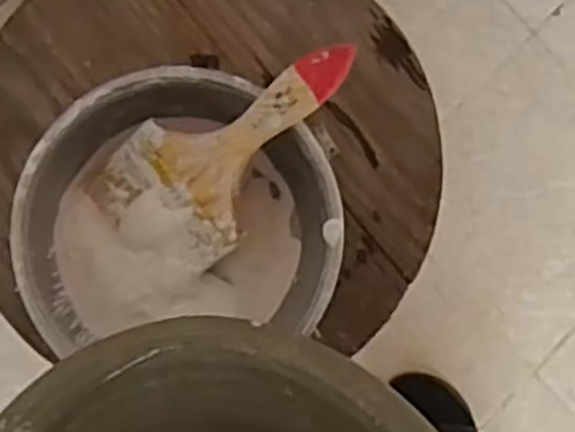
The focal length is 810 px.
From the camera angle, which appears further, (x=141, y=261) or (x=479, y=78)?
(x=479, y=78)

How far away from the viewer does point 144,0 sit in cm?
55.5

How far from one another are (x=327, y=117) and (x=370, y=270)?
4.30 inches

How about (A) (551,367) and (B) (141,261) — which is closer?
(B) (141,261)

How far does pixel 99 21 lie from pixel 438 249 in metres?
0.601

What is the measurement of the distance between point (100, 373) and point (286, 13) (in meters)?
0.290

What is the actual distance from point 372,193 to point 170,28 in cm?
18.2

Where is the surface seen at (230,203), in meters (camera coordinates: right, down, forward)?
(-0.035, -0.008, 0.495)

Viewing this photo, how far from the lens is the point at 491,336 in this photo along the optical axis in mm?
1025

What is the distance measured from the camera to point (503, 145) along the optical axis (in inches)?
40.56

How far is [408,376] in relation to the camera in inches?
39.66

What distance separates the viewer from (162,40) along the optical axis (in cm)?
55.5

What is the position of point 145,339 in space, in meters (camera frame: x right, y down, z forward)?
(-0.070, 0.059, 0.403)

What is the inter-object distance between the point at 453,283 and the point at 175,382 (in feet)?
2.166

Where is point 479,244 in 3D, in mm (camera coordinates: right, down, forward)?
(240, 34, 1026)

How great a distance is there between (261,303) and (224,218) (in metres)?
0.073

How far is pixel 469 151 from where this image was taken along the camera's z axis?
1.035m

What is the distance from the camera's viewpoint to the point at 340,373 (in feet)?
1.306

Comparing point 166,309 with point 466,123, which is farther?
point 466,123

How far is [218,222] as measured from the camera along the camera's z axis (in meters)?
0.500

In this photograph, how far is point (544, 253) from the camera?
1.031 m
